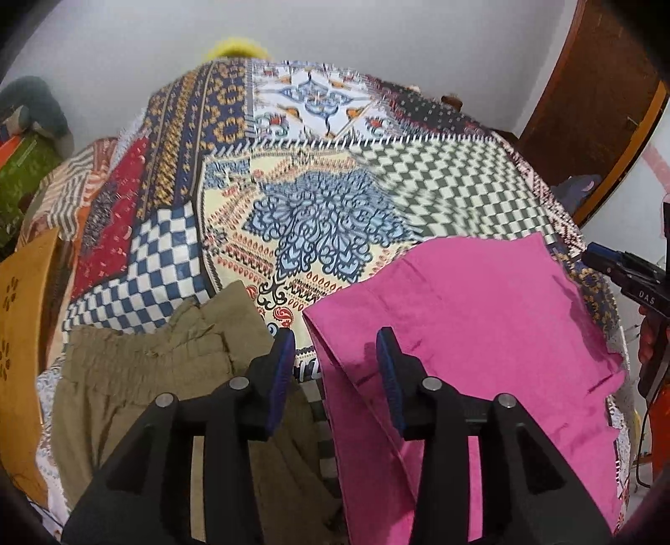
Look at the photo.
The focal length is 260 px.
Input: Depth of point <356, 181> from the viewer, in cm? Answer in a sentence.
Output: Looking through the camera, point <356, 181> is about 22.6cm away.
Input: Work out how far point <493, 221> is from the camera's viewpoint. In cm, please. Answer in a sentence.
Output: The estimated depth of point <493, 221> from the camera is 27.3cm.
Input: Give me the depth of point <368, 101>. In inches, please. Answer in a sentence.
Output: The camera is separated from point <368, 101> by 13.1in.
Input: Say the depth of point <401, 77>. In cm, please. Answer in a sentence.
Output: Along the camera's viewing axis, point <401, 77> is 107.0cm out.
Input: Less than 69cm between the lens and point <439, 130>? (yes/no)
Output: Yes
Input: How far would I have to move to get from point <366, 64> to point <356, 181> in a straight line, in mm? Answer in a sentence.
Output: Point <366, 64> and point <356, 181> are 1193mm apart.
